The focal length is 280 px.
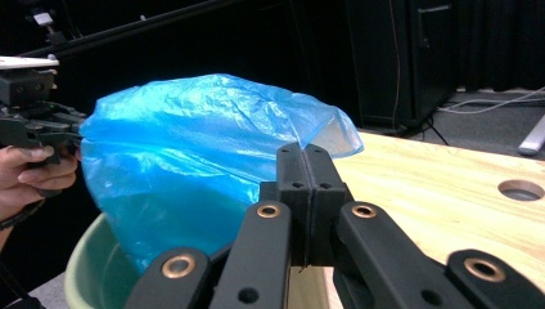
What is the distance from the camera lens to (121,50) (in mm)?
1043

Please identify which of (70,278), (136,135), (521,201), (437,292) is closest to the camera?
(437,292)

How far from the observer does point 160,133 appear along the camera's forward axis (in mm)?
169

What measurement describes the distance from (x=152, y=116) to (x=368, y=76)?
1.592 metres

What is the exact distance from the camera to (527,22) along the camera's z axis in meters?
1.630

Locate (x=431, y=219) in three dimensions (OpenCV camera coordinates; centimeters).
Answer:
(22.9, 9.4, 40.0)

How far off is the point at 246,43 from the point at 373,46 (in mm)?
675

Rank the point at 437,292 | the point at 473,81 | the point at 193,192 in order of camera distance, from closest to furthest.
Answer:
the point at 437,292
the point at 193,192
the point at 473,81

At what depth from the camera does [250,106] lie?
157 mm

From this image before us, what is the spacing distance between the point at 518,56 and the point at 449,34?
45.7cm

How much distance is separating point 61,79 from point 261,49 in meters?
0.874

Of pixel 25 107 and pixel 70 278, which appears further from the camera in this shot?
pixel 25 107

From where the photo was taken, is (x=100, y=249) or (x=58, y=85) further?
(x=58, y=85)

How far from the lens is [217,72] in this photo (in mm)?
1318

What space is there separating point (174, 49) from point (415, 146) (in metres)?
1.012

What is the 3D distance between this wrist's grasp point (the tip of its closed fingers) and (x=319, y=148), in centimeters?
1.6

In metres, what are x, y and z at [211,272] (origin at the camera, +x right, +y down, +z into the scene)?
(-0.013, 0.025, 0.059)

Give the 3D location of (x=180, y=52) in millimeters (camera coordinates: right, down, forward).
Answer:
(-389, -434, 1185)

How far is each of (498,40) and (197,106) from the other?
2230mm

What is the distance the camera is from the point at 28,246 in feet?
3.695

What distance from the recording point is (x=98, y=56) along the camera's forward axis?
1002 mm

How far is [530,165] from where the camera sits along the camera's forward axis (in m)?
0.435

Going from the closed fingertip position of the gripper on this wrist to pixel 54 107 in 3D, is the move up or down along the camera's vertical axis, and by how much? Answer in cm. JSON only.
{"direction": "up", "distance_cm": 6.1}

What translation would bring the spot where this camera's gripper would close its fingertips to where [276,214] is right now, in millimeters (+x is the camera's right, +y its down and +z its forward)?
(-8, 9, -41)

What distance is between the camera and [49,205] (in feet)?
3.713

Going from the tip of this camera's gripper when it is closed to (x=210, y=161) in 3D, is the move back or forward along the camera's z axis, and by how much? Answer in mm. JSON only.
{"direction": "forward", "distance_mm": 39}

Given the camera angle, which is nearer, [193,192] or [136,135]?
[193,192]
